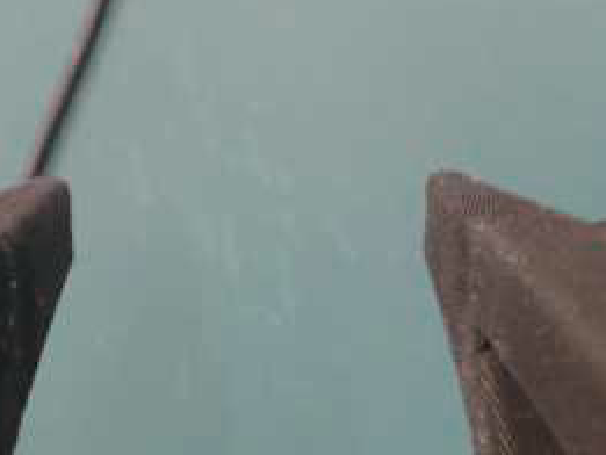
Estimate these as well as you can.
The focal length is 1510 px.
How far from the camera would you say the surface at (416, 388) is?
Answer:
approximately 28.5cm
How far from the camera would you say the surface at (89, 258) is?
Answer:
approximately 29.8cm
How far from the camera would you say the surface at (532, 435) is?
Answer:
approximately 12.8cm
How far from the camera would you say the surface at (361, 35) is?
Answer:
approximately 32.8cm
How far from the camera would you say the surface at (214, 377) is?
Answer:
approximately 28.5cm
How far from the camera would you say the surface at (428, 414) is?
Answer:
approximately 28.2cm
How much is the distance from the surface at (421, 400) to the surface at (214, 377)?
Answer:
approximately 3.9cm
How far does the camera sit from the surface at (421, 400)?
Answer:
approximately 28.4cm
